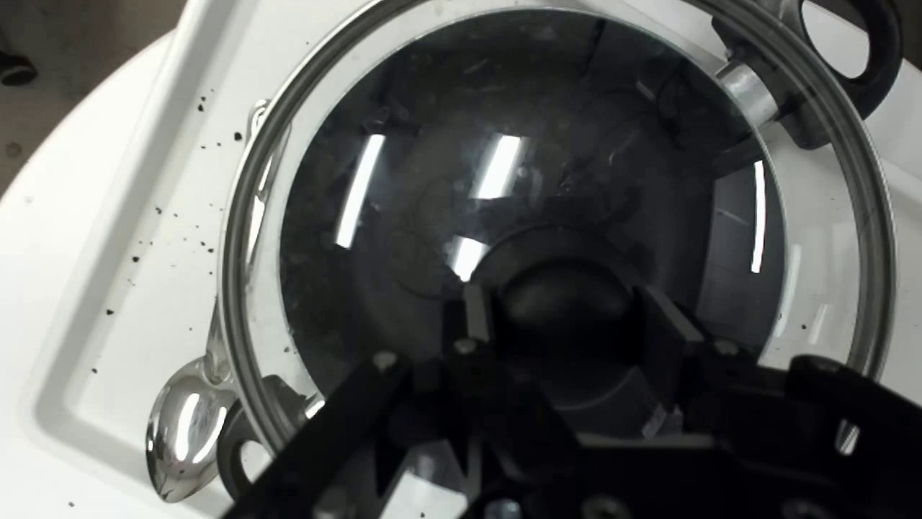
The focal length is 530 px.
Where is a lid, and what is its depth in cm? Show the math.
Location: (536, 153)
Endpoints: (225, 231), (887, 199)
Size in the image = √((887 - 225)² + (231 - 199)²) = 663 px
Physical size ≈ 24.2 cm
Depth = focal length · physical size / size in the image = 530 · 24.2 / 663 = 19.3 cm
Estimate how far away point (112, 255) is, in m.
0.355
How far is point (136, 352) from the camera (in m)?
0.379
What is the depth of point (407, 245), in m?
0.204
